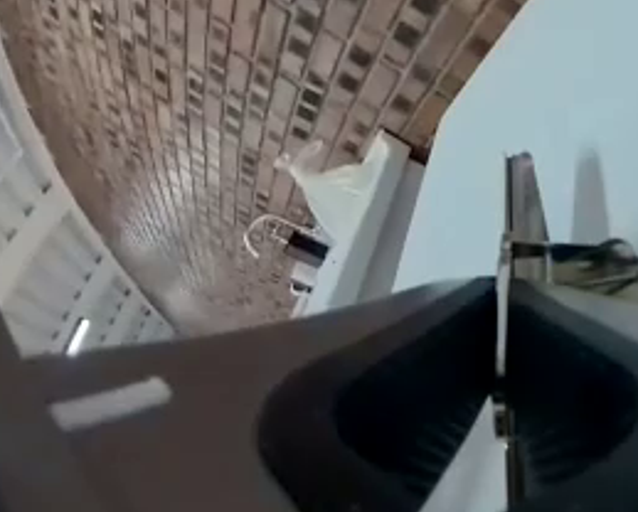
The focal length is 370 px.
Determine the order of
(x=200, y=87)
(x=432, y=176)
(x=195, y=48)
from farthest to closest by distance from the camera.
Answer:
(x=200, y=87), (x=195, y=48), (x=432, y=176)

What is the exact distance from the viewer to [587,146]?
0.541ft

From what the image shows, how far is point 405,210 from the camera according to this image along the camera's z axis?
2.429ft

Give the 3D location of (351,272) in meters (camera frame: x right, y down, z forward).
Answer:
(0.053, 0.027, 0.687)

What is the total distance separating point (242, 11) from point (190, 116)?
46.1 cm

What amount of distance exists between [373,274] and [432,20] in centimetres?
44.9

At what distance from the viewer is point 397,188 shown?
749mm

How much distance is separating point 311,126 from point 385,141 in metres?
0.198

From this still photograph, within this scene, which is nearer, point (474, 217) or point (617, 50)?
point (617, 50)

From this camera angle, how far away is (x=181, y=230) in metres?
1.985

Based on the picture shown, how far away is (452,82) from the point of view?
586 mm

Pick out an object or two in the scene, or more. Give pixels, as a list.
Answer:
- narrow vertical strip (513, 217)

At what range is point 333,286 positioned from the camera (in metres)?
0.700

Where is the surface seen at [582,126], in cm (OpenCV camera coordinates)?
(15.1, -6.8, 17.5)

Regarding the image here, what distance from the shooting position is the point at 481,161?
330 millimetres

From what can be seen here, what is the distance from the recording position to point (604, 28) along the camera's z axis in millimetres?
167

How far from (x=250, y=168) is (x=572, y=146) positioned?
106.5cm

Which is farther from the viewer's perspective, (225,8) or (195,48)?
(195,48)
